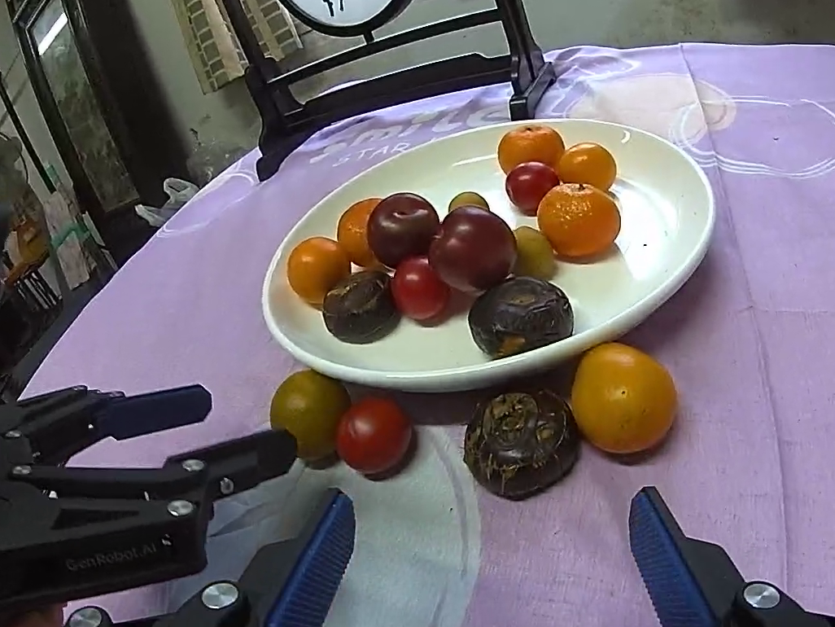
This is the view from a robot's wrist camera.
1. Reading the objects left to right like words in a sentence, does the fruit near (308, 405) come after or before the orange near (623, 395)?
before
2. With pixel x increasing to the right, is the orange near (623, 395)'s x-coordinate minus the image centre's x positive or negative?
positive
